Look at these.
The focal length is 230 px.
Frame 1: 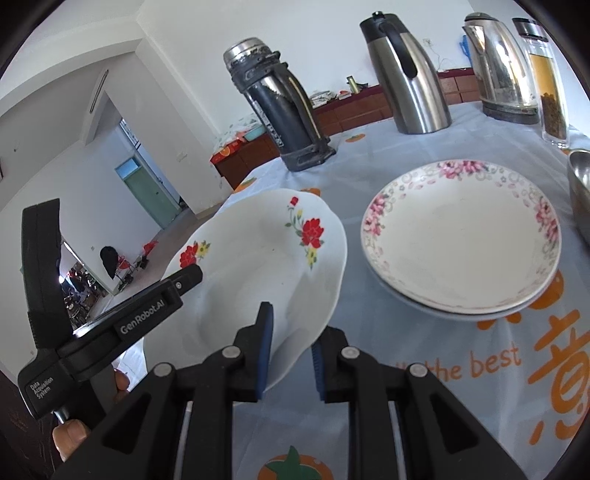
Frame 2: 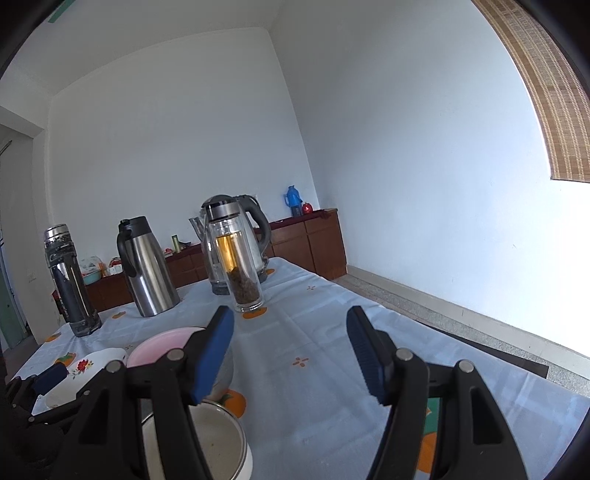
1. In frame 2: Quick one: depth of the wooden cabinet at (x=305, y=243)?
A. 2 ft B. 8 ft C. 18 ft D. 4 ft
B.
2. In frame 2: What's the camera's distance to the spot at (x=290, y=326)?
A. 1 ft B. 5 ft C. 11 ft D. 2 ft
A.
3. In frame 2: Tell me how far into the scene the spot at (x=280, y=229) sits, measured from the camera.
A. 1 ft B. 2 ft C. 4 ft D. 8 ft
D.
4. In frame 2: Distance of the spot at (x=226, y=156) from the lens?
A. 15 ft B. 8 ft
B.
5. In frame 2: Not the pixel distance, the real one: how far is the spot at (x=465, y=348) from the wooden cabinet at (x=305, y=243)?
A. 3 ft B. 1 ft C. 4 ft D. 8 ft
D.
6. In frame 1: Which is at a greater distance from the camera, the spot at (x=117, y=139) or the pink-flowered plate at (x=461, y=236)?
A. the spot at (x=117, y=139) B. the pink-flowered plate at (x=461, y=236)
A.
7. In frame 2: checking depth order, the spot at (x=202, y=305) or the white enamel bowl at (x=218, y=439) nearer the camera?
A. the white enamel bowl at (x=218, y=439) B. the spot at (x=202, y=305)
A.
